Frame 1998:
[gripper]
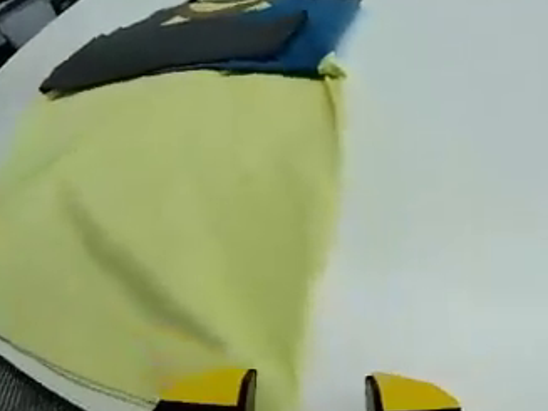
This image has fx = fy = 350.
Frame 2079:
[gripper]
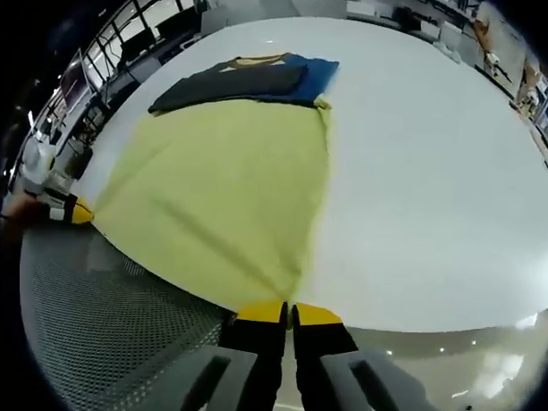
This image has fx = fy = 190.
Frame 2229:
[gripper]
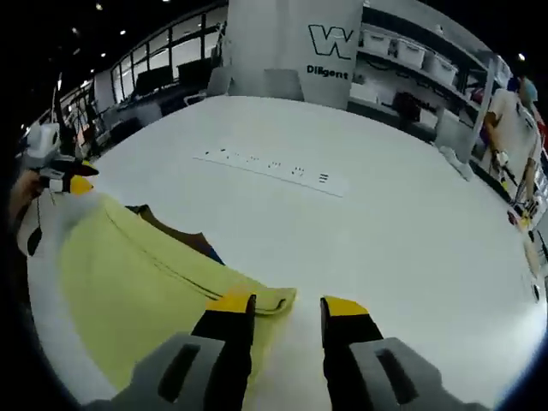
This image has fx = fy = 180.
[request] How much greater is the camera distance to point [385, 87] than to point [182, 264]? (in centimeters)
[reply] 136.9 cm
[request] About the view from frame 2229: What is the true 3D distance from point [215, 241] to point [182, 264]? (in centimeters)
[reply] 4.6 cm
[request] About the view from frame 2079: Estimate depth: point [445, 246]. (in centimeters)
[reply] 11.7 cm
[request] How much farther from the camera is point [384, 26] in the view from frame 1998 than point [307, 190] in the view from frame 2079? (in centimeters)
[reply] 12.6 cm
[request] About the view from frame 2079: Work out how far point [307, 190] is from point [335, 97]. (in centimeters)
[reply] 15.5 cm
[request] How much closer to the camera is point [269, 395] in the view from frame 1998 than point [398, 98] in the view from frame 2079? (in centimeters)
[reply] 7.7 cm
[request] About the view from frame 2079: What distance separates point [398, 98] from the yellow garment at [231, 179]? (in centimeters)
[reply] 26.8 cm
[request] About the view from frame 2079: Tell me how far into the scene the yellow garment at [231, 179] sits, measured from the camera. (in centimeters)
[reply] 18.0 cm
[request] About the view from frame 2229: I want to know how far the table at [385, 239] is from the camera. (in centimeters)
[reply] 20.3 cm
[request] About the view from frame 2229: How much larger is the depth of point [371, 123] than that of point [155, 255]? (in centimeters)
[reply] 42.7 cm
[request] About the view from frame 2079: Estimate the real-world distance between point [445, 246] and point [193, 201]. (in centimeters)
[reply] 24.7 cm
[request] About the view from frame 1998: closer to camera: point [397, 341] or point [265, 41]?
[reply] point [397, 341]
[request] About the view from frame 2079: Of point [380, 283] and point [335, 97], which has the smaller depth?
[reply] point [380, 283]
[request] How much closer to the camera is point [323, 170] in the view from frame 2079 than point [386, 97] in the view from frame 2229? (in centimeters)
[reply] 130.9 cm
